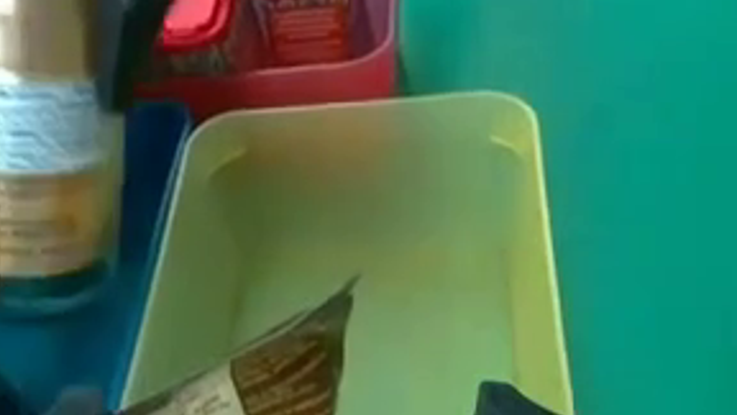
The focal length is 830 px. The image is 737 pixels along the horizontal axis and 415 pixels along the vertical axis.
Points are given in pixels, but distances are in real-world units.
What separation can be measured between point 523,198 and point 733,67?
0.589ft

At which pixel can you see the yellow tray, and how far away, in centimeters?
(461, 201), 36.8 centimeters

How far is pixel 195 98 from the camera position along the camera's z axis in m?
0.363

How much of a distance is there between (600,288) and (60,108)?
0.225 m

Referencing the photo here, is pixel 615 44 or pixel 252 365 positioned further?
pixel 615 44

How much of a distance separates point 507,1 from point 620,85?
9.7 centimetres

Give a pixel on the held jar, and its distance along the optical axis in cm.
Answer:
(14, 139), 23.4 cm

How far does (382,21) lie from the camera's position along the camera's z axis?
419 millimetres

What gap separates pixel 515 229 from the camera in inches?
13.41

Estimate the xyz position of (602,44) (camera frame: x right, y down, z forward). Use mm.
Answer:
(117, -83, 469)

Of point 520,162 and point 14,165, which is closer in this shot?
point 14,165

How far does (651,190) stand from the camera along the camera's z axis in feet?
1.278

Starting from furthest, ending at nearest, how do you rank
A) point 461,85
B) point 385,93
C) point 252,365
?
point 461,85
point 385,93
point 252,365

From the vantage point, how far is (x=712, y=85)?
43.6 cm

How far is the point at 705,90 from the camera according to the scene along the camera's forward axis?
435mm

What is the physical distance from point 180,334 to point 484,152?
0.141 metres

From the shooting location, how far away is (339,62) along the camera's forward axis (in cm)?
40.3

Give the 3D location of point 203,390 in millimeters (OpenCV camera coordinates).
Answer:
(-43, 48, 212)

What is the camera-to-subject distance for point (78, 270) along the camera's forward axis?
10.54 inches
